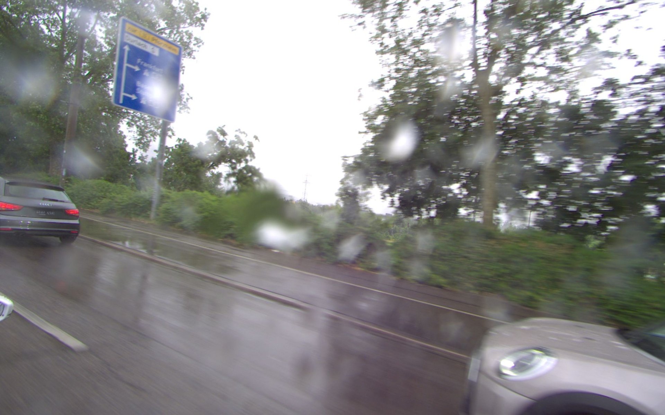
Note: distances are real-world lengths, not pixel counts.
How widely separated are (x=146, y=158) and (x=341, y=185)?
1993 centimetres

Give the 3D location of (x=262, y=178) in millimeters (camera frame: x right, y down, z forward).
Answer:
(-5442, -2769, 25971)

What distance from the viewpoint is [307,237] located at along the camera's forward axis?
35.2ft

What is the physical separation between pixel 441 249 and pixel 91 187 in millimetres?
19242

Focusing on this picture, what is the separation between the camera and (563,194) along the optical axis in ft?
33.2

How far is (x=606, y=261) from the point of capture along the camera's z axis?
7.50 meters

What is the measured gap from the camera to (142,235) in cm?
1536

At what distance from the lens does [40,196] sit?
259 inches

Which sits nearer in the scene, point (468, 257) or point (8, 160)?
point (468, 257)

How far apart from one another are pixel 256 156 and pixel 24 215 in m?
20.6

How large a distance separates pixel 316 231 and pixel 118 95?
32.4ft

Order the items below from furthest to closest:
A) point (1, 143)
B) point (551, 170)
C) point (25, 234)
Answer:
point (1, 143) → point (551, 170) → point (25, 234)

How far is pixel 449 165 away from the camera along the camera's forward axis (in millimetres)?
10649

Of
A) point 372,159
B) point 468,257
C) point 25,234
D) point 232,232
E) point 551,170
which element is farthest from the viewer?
point 372,159

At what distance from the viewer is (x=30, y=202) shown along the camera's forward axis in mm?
6508

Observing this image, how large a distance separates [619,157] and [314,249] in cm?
831

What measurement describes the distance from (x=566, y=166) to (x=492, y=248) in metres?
3.34

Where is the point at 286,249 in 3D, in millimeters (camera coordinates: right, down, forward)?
(-1585, 1058, 11463)

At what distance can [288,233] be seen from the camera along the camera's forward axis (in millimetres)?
11827

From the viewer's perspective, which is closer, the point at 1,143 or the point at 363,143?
the point at 363,143

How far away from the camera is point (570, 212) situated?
976cm

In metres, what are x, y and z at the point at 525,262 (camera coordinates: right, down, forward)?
(4.46, 1.03, 7.96)

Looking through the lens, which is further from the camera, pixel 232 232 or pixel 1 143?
pixel 1 143
